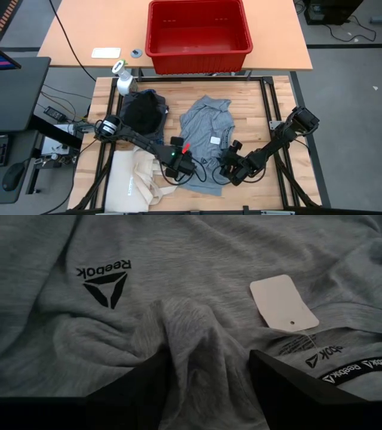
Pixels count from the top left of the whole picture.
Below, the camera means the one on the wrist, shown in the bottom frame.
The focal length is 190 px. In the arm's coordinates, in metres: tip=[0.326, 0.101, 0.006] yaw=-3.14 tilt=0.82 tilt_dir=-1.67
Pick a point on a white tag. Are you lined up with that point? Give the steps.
White tag: at (283, 302)
Spot straight below the gripper: (208, 359)
Gap right in the picture ~ 0.070 m
Gap up in the picture ~ 0.057 m
Picture right, in the arm's axes = (cos(yaw), sin(yaw)) = (cos(-3.14), sin(-3.14)) = (-1.000, -0.002)
Picture up, in the arm's axes = (-sin(yaw), cos(yaw)) = (0.002, -1.000)
Move = gap right * picture right + gap up * picture up = 0.070 * (-1.000, -0.002) + 0.057 * (0.002, -1.000) = (-0.070, -0.057) m
Target = tip + move = (0.326, 0.101) + (-0.070, -0.057) = (0.256, 0.044) m
Distance to move = sqrt((-0.070)**2 + (-0.057)**2) = 0.090 m
Lined up (within 0.02 m)? 0.090 >= 0.02, so no
